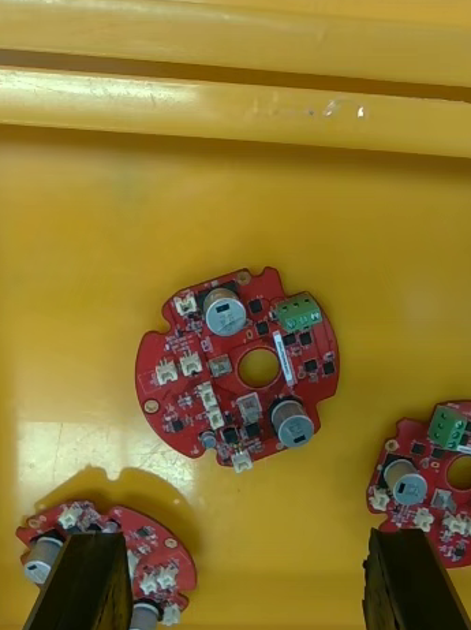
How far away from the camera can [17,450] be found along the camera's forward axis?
10.38 inches

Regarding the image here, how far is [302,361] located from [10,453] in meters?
0.15

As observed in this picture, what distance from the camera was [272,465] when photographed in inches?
10.59

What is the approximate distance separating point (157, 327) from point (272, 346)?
0.05 m

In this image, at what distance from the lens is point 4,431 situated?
260 mm

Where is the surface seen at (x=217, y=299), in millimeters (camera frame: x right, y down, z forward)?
(-7, -6, 210)

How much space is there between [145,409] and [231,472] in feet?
0.20

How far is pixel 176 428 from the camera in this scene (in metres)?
0.24

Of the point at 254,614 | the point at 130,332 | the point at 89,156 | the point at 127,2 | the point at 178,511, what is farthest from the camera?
the point at 254,614

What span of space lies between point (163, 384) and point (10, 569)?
0.486ft

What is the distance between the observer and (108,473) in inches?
10.59

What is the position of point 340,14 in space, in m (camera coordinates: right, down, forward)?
(0.039, -0.113, 0.195)

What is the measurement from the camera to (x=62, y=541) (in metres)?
0.27

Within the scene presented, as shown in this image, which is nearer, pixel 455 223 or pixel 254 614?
pixel 455 223

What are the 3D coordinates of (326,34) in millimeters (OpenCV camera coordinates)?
(25, -75, 140)

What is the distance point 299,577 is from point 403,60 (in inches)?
10.36

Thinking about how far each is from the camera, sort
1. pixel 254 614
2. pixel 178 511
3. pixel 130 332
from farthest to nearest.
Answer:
pixel 254 614 → pixel 178 511 → pixel 130 332

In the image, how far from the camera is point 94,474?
269mm

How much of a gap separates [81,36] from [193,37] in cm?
3.0

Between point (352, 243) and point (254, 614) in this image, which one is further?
point (254, 614)

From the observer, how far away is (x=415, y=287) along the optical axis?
236 millimetres

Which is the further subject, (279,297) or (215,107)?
(279,297)

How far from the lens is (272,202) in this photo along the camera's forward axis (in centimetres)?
22.1
